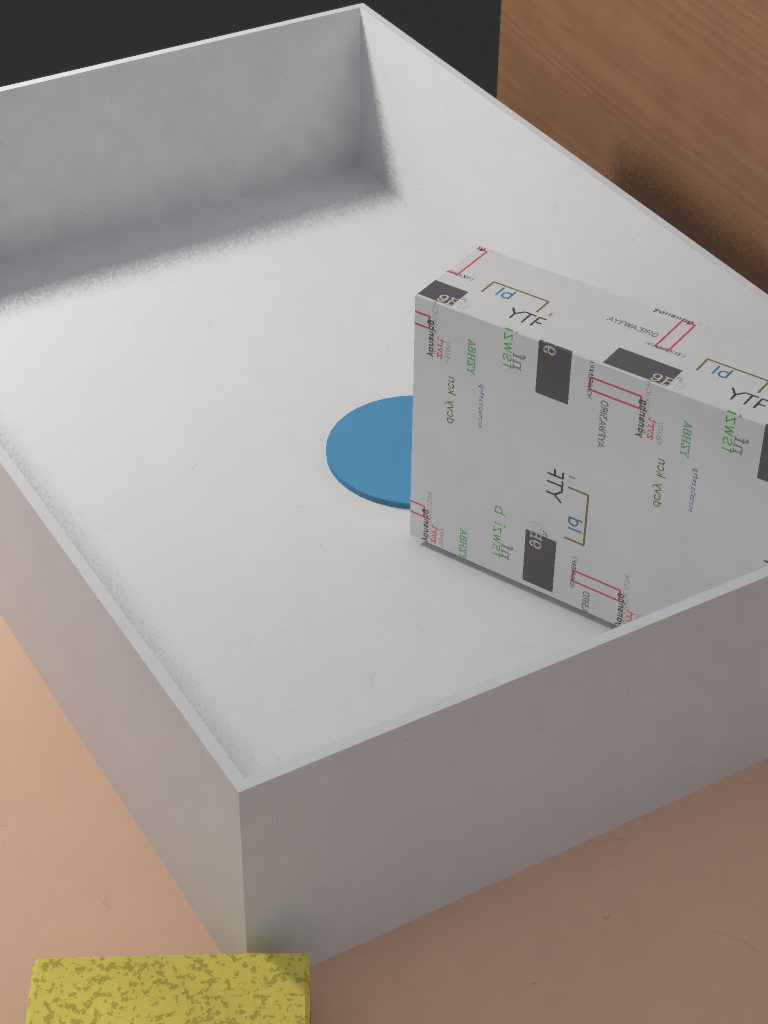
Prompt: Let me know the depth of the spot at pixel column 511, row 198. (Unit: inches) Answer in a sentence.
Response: The distance from the camera to the spot at pixel column 511, row 198 is 47.3 inches.

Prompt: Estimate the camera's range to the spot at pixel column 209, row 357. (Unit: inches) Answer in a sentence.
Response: The spot at pixel column 209, row 357 sits 46.3 inches from the camera.

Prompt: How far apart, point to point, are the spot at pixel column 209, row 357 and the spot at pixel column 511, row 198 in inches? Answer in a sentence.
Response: The direct distance between the spot at pixel column 209, row 357 and the spot at pixel column 511, row 198 works out to 8.3 inches.

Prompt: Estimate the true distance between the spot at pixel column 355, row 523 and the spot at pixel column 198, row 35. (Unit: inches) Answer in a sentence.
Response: Between the spot at pixel column 355, row 523 and the spot at pixel column 198, row 35, the distance is 88.4 inches.

